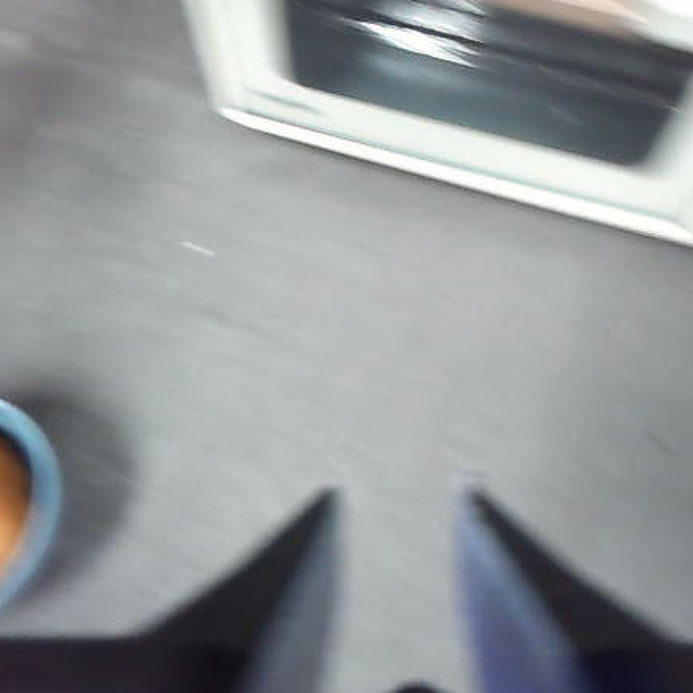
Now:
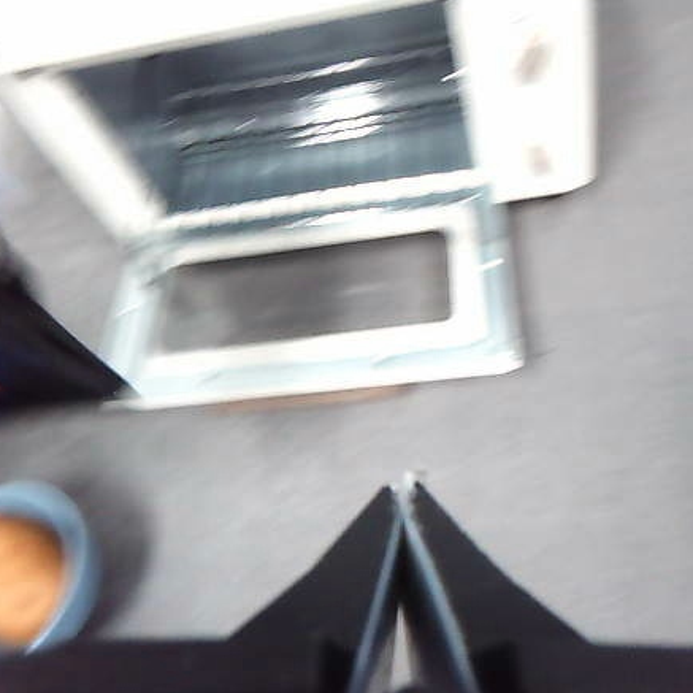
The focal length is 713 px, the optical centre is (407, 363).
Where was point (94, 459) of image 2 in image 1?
[99, 363]
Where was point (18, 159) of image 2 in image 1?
out of view
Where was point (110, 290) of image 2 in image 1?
[171, 150]
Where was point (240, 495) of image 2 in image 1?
[263, 478]
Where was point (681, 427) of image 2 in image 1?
out of view
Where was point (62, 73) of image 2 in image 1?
out of view
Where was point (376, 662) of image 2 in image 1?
on the gripper
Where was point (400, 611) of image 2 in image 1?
on the gripper
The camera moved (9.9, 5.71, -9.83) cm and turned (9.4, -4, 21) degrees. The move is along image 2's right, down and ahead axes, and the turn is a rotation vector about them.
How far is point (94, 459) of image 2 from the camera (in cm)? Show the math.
In image 1: (99, 363)
Lens distortion: small
With the camera's turn undone = (99, 363) rotated by (-9.4, 4, -21) degrees = (190, 579)
Parallax in y = 579 - 459 = 120 px
Pixels from centre = 579 - 363 = 216 px
Depth = (focal length × move down - pixels from centre × move ahead) / parallax = (713 × 5.71 - 216 × (-9.83)) / 120 = (4071.23 - (-2123.28)) / 120 = 6194.51 / 120 = 51.6 cm
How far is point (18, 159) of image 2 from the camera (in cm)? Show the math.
In image 1: out of view, so can't triangulate
Depth ≈ 71.3 cm
